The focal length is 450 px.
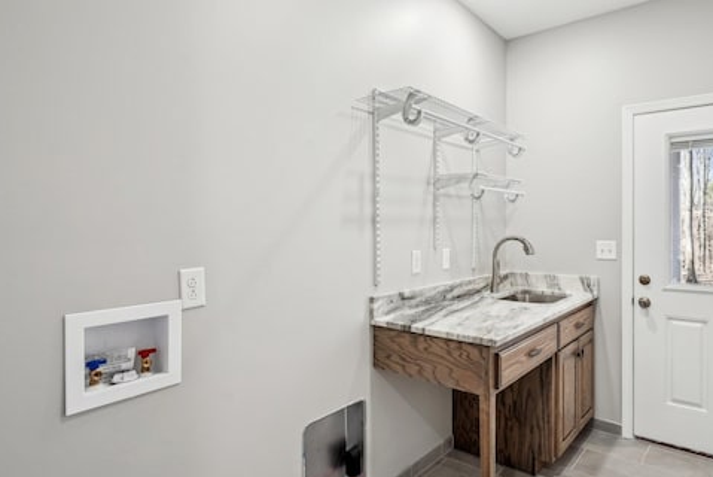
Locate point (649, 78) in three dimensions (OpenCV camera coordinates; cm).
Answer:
(173, -94, 248)

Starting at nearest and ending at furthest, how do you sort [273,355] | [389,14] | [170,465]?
[170,465] → [273,355] → [389,14]

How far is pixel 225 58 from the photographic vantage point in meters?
1.51

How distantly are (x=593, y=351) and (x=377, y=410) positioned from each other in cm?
151

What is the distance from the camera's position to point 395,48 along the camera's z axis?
2.15m

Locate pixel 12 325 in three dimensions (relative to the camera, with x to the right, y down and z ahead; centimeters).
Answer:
(-79, 20, 113)

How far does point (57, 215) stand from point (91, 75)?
37 centimetres

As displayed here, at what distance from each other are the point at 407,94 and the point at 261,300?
3.40ft

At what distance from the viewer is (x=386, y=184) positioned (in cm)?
211

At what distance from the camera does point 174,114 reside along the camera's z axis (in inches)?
55.0

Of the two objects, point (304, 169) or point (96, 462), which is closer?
point (96, 462)

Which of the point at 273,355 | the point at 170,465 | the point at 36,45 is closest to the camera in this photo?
the point at 36,45

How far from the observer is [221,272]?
151 centimetres

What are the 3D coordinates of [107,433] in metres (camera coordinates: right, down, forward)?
(-0.66, 0.52, 1.28)

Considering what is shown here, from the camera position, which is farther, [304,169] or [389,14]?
[389,14]

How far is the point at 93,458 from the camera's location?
1.25 meters

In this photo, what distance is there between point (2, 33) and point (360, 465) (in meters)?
1.94

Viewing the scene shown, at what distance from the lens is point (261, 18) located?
5.30ft

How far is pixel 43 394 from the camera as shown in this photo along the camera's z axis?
1176mm

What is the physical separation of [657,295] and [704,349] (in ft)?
1.19

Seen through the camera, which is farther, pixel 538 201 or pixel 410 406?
pixel 538 201

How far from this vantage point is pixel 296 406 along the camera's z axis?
5.73ft

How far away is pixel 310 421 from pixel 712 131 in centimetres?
253
